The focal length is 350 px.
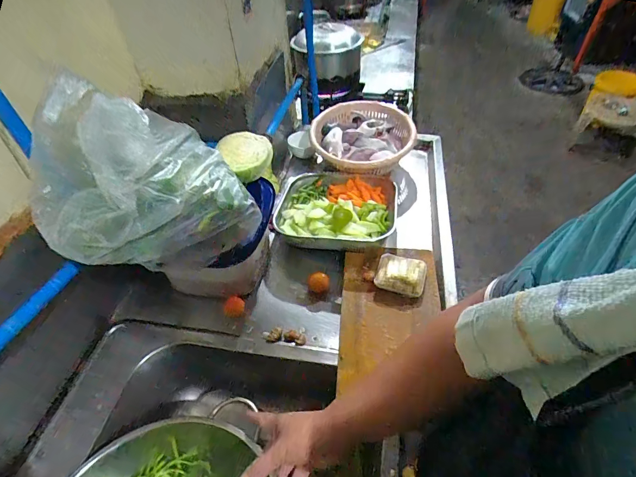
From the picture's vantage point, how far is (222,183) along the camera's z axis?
48.1cm

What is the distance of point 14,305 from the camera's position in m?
0.494

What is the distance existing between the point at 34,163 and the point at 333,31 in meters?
1.029

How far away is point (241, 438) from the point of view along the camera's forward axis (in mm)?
519

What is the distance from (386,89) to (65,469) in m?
1.493

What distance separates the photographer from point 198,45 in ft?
2.029

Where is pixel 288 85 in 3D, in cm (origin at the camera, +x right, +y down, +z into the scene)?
(-8.2, -42.3, 97.3)

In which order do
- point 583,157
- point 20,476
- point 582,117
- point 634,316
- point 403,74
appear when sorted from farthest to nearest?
1. point 403,74
2. point 20,476
3. point 583,157
4. point 582,117
5. point 634,316

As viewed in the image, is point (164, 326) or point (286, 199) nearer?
point (164, 326)

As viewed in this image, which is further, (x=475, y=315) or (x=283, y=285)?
(x=283, y=285)

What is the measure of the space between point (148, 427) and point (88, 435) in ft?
0.367

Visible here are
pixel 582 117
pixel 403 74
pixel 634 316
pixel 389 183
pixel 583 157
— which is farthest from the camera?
pixel 403 74

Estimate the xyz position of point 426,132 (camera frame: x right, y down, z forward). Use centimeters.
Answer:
(31.2, -30.5, 101.0)

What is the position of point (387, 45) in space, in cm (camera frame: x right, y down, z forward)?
(33.2, -91.9, 167.7)

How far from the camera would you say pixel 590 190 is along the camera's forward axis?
499 millimetres

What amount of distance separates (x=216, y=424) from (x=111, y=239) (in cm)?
33.2

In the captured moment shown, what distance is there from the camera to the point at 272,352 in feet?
2.031

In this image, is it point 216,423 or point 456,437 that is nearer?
point 456,437

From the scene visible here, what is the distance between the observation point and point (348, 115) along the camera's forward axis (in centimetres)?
98.1

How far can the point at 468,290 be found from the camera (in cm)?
64.1

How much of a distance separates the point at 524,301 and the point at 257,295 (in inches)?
21.00

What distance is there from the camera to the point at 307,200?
32.87 inches

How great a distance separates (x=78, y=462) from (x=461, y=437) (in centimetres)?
55.5
